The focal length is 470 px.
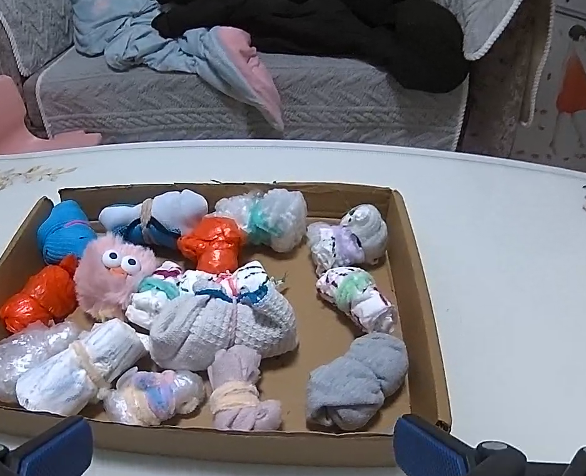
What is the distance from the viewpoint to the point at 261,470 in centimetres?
24.5

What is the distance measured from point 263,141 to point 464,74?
717mm

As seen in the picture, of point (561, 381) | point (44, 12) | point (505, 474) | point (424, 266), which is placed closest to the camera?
point (505, 474)

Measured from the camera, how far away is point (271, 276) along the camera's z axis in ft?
1.192

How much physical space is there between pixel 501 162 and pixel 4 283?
1.794 ft

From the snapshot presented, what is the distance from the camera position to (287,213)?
0.360 metres

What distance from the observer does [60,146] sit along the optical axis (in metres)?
1.122

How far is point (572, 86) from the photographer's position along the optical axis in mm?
1234

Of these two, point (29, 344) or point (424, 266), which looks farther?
point (424, 266)

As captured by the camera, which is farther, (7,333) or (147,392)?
(7,333)

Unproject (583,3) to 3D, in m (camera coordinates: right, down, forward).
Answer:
(0.872, -0.732, 1.059)

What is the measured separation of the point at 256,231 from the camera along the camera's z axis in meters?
0.372

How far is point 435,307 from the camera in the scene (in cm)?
34.8

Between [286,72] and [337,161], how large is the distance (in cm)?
66.2

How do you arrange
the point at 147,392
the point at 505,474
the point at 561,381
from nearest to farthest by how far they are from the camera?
the point at 505,474 → the point at 147,392 → the point at 561,381

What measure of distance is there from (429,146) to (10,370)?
114.1 centimetres

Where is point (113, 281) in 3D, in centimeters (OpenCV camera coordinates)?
(-12.5, 2.9, 30.8)

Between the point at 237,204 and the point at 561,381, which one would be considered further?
the point at 237,204

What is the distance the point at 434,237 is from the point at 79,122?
1.084 meters

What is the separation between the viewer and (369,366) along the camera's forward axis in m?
0.261

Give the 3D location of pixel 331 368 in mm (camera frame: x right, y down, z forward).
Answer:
(23, 75, 261)

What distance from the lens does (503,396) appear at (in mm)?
283

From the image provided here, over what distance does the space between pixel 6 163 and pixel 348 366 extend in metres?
0.554
